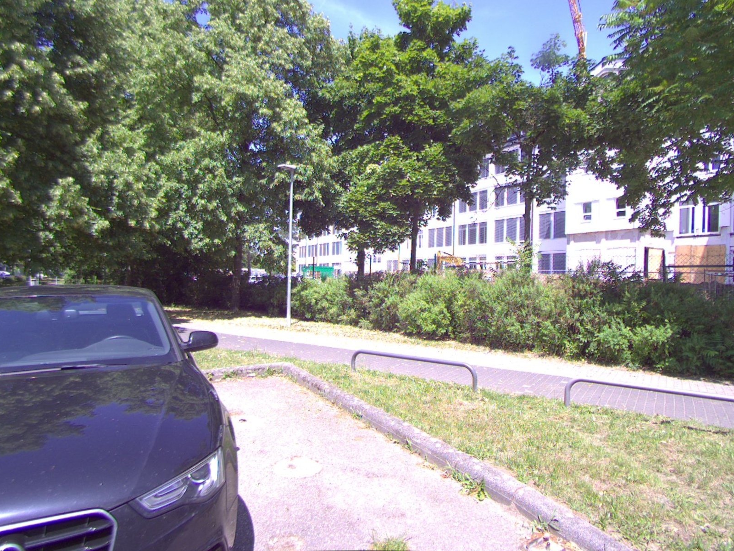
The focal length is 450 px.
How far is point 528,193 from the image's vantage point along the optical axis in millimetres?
11977

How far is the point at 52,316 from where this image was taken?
290cm

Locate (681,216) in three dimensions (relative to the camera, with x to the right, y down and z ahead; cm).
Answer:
(2808, -505, 4049)

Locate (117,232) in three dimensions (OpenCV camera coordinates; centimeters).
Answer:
(-633, -105, 1143)

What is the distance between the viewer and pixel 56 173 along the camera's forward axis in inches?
389

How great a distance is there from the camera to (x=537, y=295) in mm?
9597

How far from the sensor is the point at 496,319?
9.91m

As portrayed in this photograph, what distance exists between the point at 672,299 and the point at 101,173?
459 inches

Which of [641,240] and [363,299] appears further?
[641,240]

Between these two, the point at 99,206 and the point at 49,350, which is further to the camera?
the point at 99,206

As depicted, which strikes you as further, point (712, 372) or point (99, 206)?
point (99, 206)

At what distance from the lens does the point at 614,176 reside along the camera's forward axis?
9442 mm

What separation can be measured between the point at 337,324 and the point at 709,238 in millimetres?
36157

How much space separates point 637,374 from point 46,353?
7.99 m

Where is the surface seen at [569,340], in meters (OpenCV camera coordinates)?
(4.07, 1.26, 9.06)

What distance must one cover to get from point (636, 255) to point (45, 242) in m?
40.0

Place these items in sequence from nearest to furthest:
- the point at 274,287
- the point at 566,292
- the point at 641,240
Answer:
the point at 566,292, the point at 274,287, the point at 641,240

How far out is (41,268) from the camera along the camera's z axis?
952 cm

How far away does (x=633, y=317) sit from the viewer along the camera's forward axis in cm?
857

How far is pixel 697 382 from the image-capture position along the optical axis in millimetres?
6836

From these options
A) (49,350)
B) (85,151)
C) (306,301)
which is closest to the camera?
(49,350)

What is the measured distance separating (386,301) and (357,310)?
1416 millimetres

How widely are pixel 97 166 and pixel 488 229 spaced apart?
167 ft
